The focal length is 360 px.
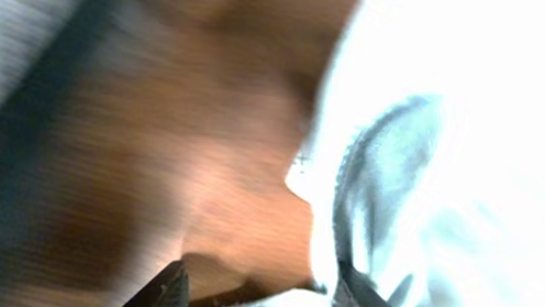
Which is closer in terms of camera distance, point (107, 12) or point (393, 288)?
point (107, 12)

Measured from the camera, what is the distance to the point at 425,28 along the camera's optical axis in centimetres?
9.3

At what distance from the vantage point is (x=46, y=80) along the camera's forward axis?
88 millimetres

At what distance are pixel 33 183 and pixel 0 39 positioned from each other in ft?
0.120

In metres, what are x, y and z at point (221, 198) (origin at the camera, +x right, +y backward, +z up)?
(-0.014, -0.095, -0.012)

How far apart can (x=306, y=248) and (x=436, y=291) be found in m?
0.047

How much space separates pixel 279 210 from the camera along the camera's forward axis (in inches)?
3.78

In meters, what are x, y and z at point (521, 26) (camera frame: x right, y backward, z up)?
(0.065, -0.094, 0.033)

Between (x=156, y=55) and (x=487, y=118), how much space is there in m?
0.092

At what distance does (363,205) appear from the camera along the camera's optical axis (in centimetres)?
10.1

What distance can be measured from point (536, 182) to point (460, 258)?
3.2 cm

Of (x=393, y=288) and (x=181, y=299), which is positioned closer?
(x=181, y=299)

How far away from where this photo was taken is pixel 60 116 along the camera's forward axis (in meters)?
0.089

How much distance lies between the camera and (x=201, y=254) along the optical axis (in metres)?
0.097

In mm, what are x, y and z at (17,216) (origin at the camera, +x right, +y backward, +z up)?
(-68, -92, -17)

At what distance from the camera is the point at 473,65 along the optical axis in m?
0.097

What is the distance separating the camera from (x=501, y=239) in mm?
114

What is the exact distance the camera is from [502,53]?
96mm

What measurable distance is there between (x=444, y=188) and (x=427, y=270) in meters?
0.026

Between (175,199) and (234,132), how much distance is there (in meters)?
0.024
